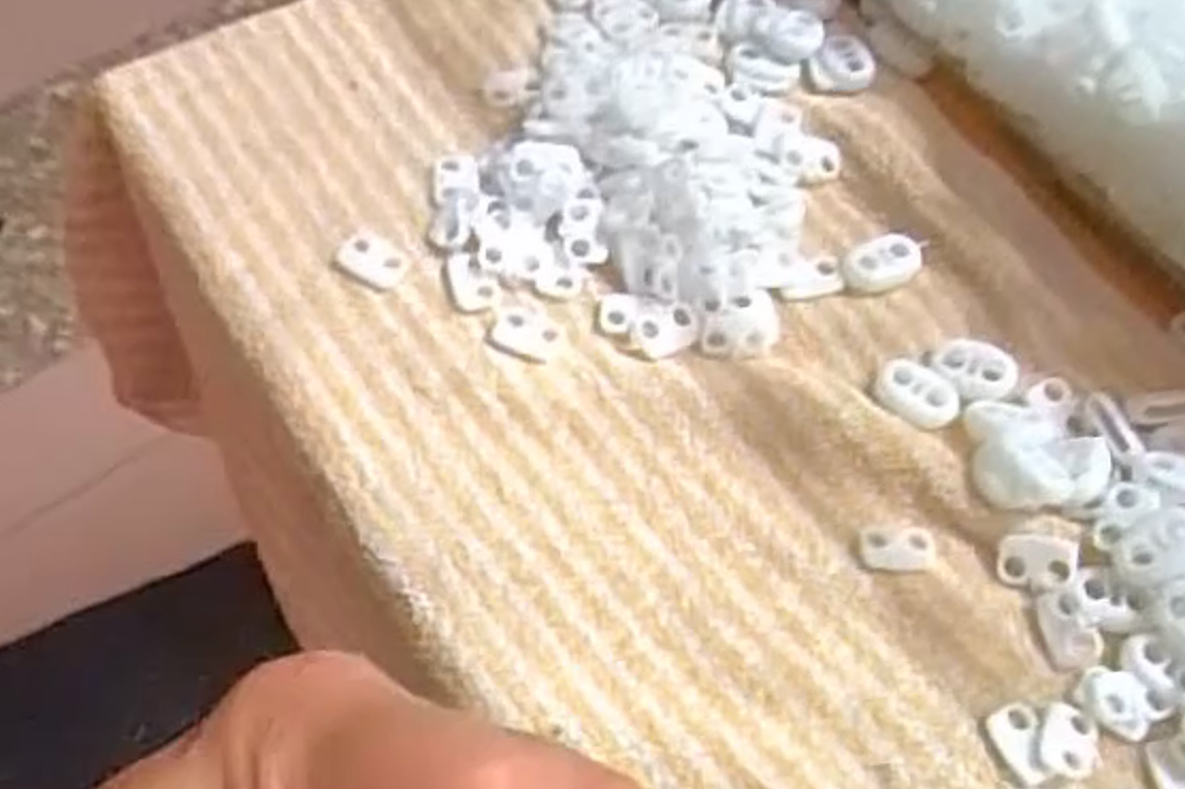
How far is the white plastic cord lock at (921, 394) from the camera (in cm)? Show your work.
Edges: (877, 370), (957, 418)
Real size: about 2.4 cm
Size in pixels = sqrt((957 - 877)^2 + (418 - 370)^2) = 93 px
Focal length: about 1260 px
Depth = focal length * real size / size in pixels = 1260 * 2.4 / 93 = 32.5 cm
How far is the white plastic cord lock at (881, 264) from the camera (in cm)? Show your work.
Edges: (841, 263), (923, 263)
Real size: about 2.3 cm
Size in pixels = 923 - 841 = 82 px
Depth = focal length * real size / size in pixels = 1260 * 2.3 / 82 = 35.3 cm
